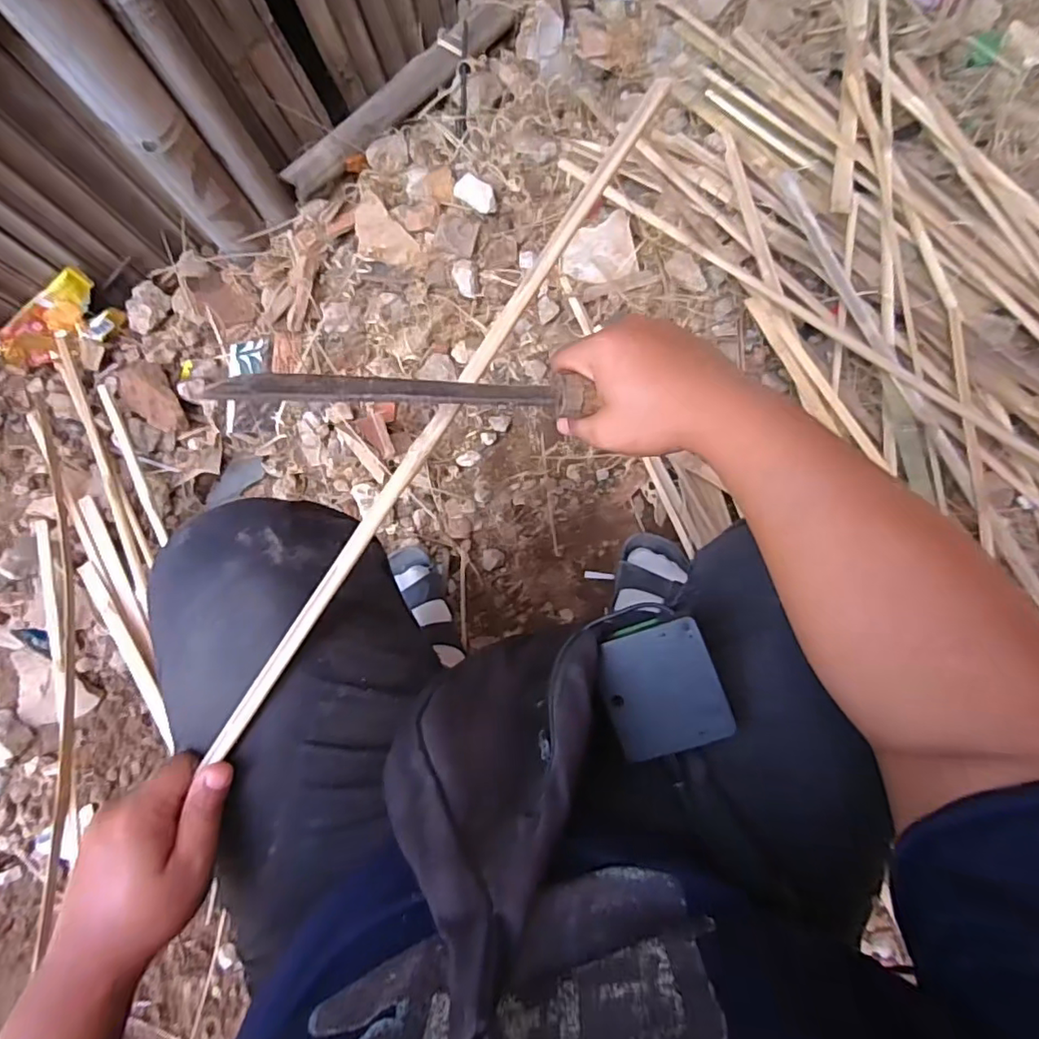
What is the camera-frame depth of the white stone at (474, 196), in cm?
82.9
